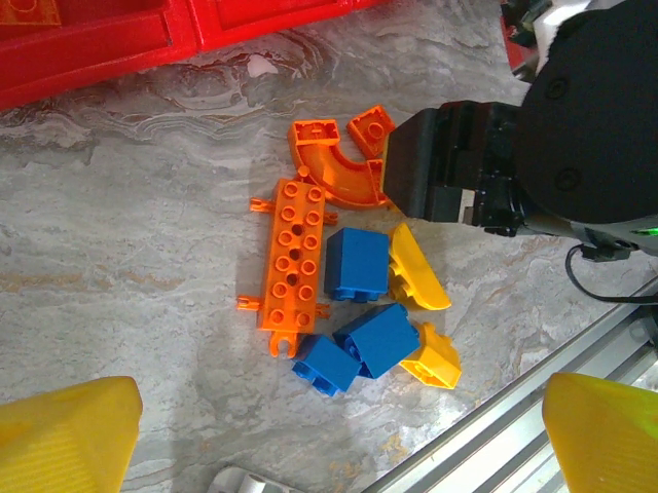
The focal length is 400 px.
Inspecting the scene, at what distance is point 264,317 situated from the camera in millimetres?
236

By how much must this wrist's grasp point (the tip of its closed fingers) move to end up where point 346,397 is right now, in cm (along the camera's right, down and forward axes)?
(0.7, 6.3, 16.9)

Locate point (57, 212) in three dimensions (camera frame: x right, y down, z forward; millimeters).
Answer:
(-157, -20, 227)

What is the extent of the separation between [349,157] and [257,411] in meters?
0.18

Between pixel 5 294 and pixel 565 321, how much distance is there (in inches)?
15.53

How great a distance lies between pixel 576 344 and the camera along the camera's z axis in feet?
1.12

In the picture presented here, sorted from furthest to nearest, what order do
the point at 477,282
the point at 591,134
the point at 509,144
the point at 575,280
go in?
the point at 575,280, the point at 477,282, the point at 509,144, the point at 591,134

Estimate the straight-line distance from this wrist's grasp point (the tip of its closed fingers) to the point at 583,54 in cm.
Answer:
10.8

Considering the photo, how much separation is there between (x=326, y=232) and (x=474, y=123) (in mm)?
123

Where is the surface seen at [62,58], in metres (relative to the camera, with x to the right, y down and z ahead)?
(-0.140, -0.097, 0.205)

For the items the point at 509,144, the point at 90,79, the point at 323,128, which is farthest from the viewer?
the point at 323,128

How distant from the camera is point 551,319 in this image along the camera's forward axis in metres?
0.34

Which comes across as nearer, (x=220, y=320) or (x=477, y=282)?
(x=220, y=320)

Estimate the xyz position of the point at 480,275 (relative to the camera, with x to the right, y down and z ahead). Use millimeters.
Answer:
(116, 23, 319)

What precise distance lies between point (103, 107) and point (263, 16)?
4.60 inches

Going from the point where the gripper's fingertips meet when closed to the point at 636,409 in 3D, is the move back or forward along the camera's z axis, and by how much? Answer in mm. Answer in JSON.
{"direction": "back", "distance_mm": 23}

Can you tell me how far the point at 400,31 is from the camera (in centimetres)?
34.5

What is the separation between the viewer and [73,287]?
0.22 metres

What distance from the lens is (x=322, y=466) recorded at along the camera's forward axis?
247 millimetres

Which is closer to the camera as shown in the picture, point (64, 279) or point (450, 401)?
point (64, 279)

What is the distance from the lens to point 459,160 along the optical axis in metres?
0.20

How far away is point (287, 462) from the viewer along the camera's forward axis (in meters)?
0.24

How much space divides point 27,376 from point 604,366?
41.9cm

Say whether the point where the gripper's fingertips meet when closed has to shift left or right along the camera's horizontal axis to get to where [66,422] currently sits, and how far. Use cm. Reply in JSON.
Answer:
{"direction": "left", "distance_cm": 4.9}

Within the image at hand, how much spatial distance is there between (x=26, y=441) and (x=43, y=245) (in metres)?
0.20

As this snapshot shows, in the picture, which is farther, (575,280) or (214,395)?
(575,280)

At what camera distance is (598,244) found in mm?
182
